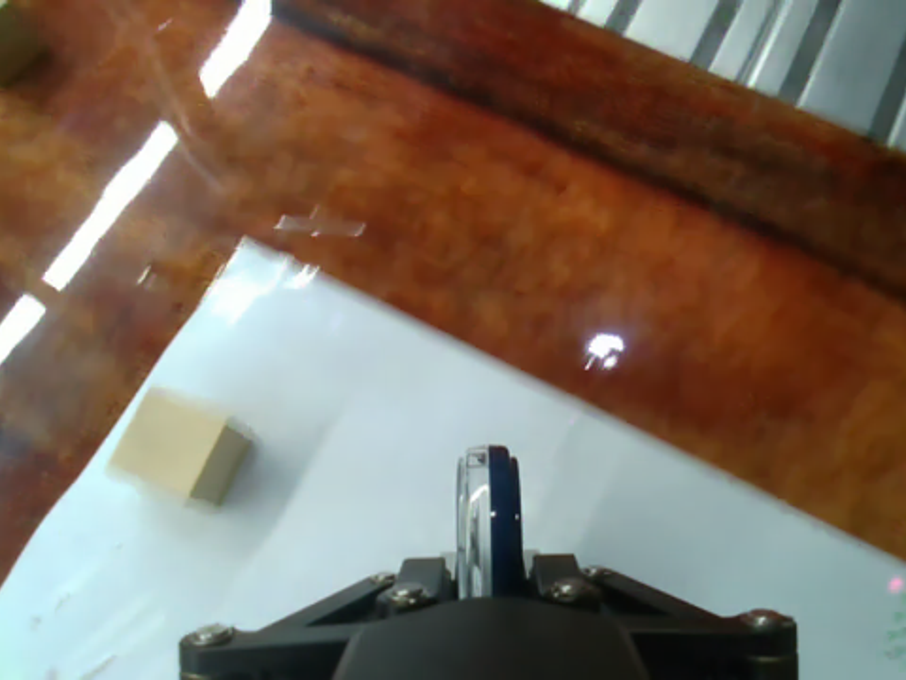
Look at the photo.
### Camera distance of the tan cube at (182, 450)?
The tan cube at (182, 450) appears at a camera distance of 28.0 cm.

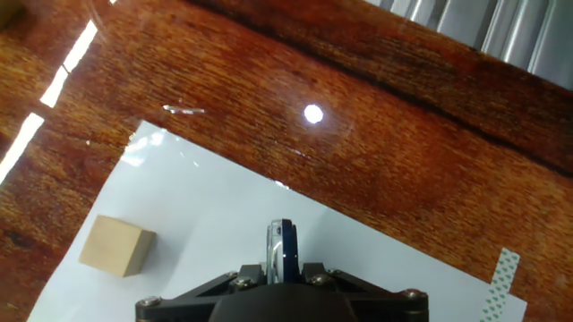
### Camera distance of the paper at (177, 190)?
The paper at (177, 190) appears at a camera distance of 28.6 cm.

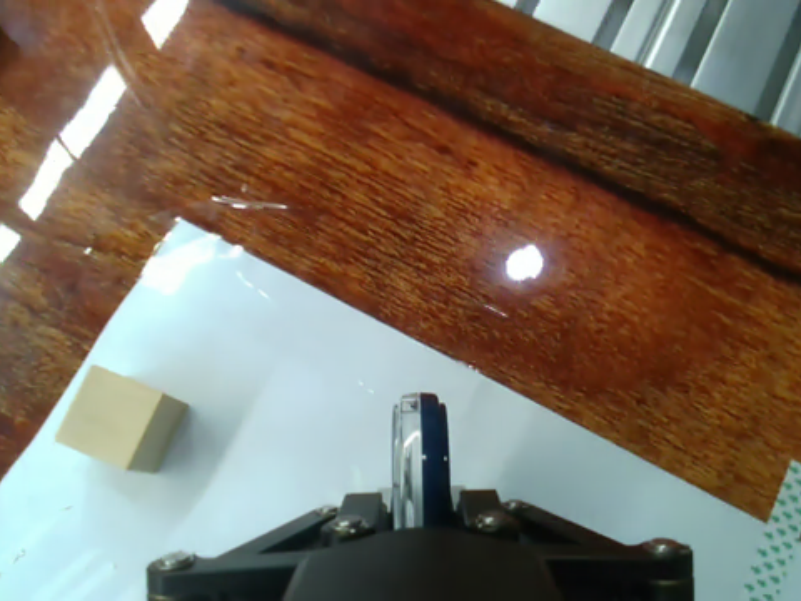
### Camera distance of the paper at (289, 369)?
The paper at (289, 369) appears at a camera distance of 31.0 cm.

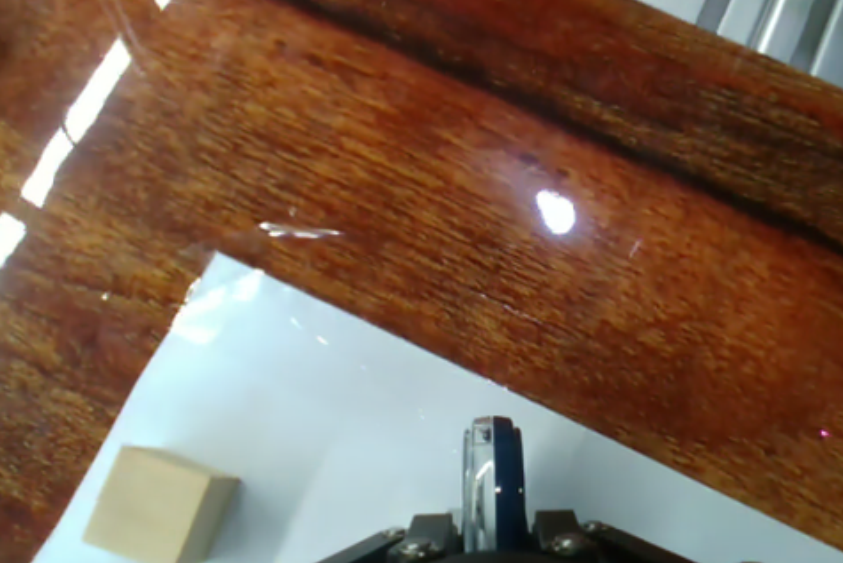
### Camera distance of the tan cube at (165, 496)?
The tan cube at (165, 496) appears at a camera distance of 24.4 cm.

